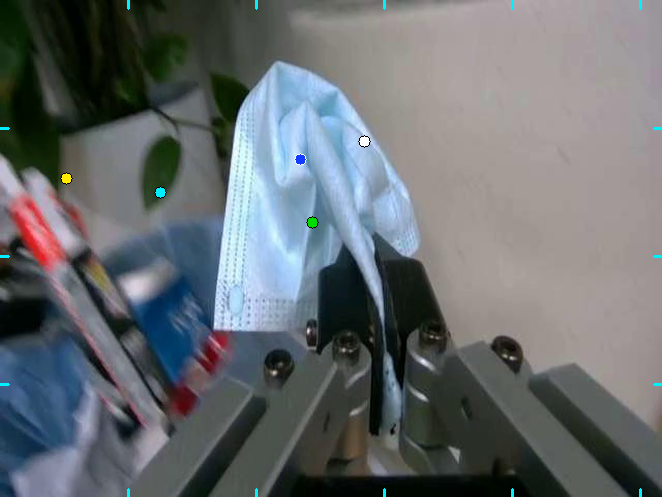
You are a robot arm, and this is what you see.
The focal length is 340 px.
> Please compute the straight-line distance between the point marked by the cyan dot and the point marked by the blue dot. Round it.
0.43 metres
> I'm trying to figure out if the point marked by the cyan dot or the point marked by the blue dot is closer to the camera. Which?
The point marked by the blue dot
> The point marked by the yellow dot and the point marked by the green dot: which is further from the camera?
The point marked by the yellow dot
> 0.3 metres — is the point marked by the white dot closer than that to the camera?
Yes
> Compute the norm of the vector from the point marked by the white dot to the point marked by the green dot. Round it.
0.03 metres
